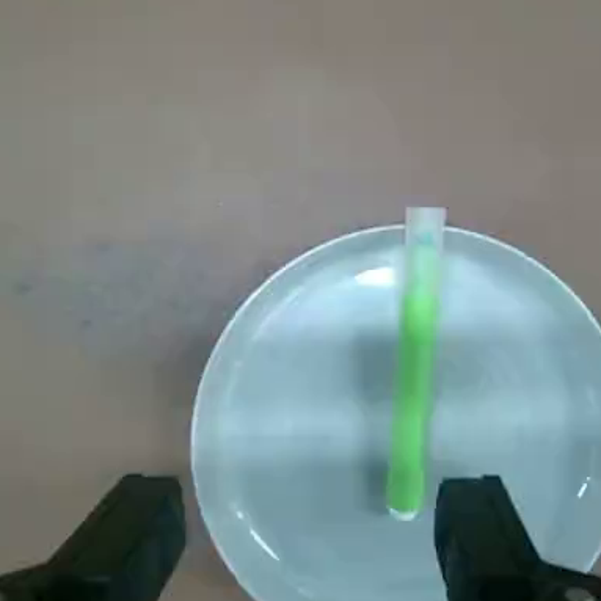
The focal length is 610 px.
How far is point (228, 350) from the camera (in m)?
0.25
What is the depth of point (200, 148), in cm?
26.4
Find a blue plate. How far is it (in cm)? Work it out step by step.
Location: (270, 389)
Opposite edges: (220, 558), (593, 317)
Size in pixels = sqrt((593 - 220)^2 + (558 - 317)^2) = 444 px
True size: about 18.6 cm
Depth = focal length * true size / size in pixels = 610 * 18.6 / 444 = 25.6 cm
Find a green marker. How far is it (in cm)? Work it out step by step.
Location: (410, 374)
Opposite edges: (404, 520), (427, 207)
Size in pixels = sqrt((427 - 404)^2 + (520 - 207)^2) = 314 px
True size: about 13.1 cm
Depth = focal length * true size / size in pixels = 610 * 13.1 / 314 = 25.4 cm
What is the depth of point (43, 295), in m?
0.26
